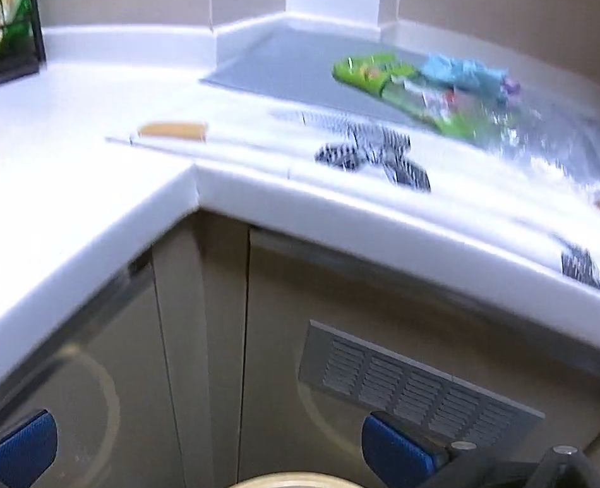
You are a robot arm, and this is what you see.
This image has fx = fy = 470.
Of the point at (342, 76) and the point at (539, 398), the more remote from the camera is the point at (342, 76).
Of the point at (274, 385) and the point at (204, 426), the more remote from the camera is the point at (204, 426).
Of the point at (318, 55) and the point at (448, 148), the more remote from the camera is the point at (318, 55).
The camera sees the point at (383, 394) at a depth of 0.411 meters.
The straight-line distance between the point at (448, 148) and the point at (539, 398) is 0.218 meters.
